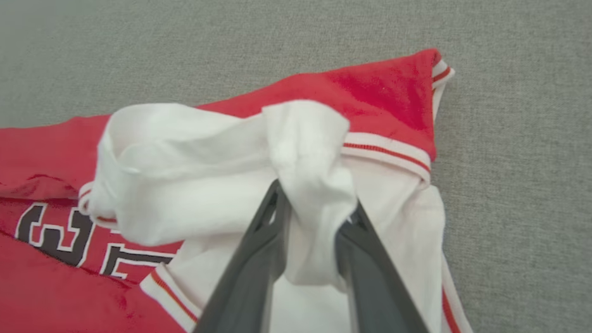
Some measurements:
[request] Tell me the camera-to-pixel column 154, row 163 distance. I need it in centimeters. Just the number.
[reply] 11.8
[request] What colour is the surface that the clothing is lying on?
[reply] Grey.
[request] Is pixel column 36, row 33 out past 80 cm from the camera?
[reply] no
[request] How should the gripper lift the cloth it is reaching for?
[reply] Pinch a raised fold and lift gently.
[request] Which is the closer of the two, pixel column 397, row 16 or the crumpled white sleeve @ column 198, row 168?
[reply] crumpled white sleeve @ column 198, row 168
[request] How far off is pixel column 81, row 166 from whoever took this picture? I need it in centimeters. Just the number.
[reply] 20.3
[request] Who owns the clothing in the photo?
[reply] The photo can't tell us that.
